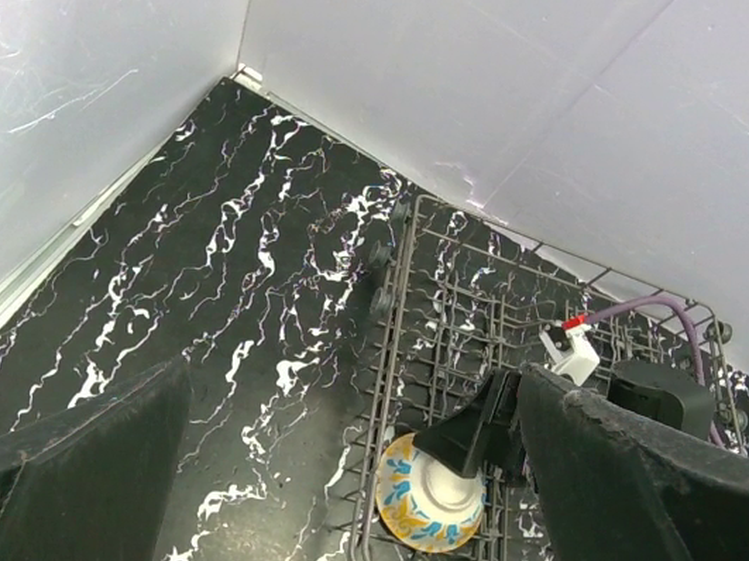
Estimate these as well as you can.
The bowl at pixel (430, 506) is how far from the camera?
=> Around 51.2 cm
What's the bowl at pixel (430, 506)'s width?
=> Around 11.2 cm
